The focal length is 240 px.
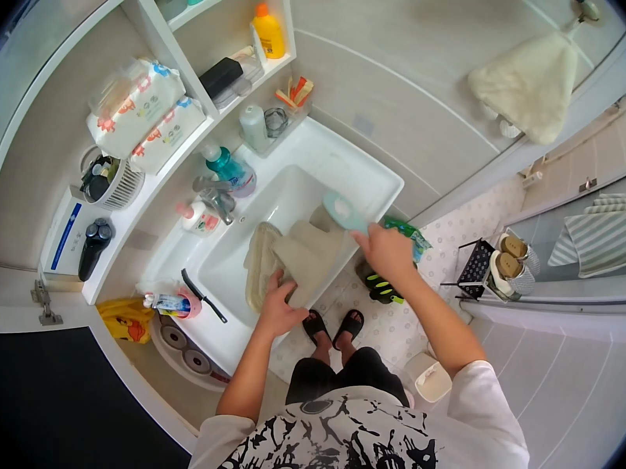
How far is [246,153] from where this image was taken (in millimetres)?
705

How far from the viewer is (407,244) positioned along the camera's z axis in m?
0.438

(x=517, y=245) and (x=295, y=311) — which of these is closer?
(x=295, y=311)

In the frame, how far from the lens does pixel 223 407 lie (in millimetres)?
366

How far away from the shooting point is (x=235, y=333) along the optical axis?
0.670 meters

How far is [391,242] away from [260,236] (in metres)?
0.461

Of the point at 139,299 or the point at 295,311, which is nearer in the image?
the point at 295,311

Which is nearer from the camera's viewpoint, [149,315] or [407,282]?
[407,282]

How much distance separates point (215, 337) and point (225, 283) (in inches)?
7.91

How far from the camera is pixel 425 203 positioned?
2.514 ft

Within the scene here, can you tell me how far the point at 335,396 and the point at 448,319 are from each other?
36.0 centimetres

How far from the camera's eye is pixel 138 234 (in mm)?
562

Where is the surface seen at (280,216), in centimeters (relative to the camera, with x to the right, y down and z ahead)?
(-11.7, -6.4, 87.1)

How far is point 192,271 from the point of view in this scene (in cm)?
72.5

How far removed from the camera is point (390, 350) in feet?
4.523

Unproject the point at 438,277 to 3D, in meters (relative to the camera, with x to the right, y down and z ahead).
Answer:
(0.862, 0.301, 1.485)

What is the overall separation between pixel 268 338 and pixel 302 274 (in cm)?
14.9

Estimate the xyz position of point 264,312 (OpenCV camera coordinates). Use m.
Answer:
(-0.098, 0.160, 0.470)

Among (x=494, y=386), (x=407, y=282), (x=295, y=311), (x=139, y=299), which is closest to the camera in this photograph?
(x=494, y=386)

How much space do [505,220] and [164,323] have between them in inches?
90.51

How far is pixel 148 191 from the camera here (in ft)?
1.262

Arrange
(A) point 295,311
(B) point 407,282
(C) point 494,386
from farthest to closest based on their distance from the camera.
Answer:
(A) point 295,311, (B) point 407,282, (C) point 494,386

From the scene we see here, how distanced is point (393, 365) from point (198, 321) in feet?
4.182
